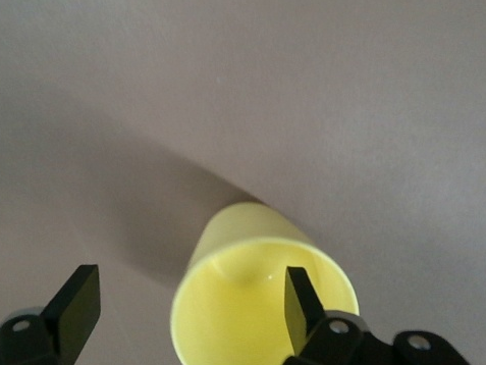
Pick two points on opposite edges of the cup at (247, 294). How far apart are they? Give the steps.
Physical size ≈ 6.9 cm
Edges: (175, 351), (311, 244)
Apparent size = √((311 - 175)² + (351 - 244)²) = 173 px
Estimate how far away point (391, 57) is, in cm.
22.3
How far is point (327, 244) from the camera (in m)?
0.239
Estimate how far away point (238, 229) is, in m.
0.178
